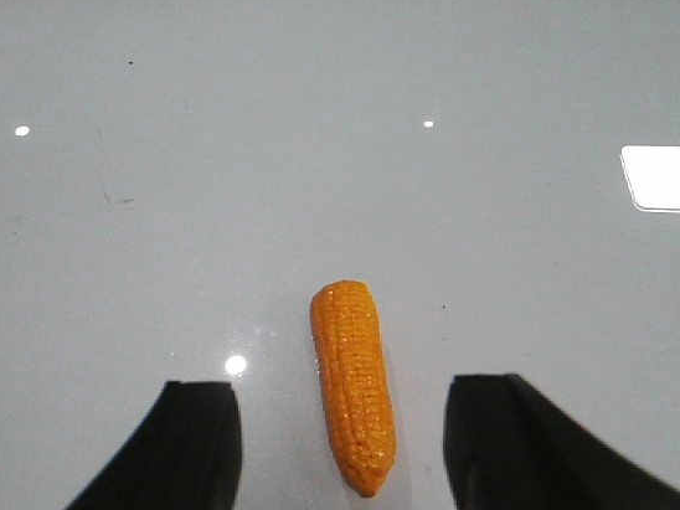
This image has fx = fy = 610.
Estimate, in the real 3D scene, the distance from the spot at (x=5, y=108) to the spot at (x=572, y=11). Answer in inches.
Roughly 24.0 in.
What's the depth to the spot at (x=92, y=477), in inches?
That's 14.2 in.
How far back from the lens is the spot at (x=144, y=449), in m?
Roughly 0.089 m.
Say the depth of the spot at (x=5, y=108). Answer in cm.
61.2 cm or so.
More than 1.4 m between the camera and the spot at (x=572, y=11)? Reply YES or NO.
NO
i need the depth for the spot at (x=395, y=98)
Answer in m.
It's 0.597 m away.
